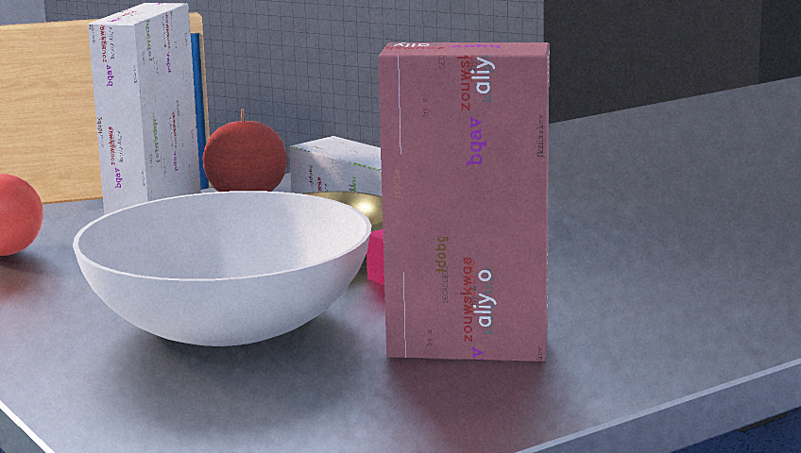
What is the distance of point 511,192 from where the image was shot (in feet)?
2.661

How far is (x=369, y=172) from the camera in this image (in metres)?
1.099

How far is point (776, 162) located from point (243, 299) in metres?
0.579

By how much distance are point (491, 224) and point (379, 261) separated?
0.537 feet

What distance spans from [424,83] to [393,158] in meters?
0.045

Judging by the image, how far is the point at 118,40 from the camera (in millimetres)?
1037

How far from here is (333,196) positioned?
1087 millimetres

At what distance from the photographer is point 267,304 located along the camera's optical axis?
32.48 inches

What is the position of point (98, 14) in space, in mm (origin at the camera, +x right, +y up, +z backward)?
(-857, 602, -4264)

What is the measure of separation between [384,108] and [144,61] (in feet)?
0.987

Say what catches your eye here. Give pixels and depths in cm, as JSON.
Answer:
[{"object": "bowl", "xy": [224, 251], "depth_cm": 96.8}]

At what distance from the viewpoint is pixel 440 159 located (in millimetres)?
810

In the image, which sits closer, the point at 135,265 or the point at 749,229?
the point at 135,265

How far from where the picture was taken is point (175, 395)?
806 mm

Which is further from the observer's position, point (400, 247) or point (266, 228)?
point (266, 228)

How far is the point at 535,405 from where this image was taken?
783 millimetres

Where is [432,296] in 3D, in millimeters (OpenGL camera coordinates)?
(18, -39, -835)

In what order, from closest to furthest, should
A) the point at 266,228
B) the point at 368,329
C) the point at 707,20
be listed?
the point at 368,329, the point at 266,228, the point at 707,20
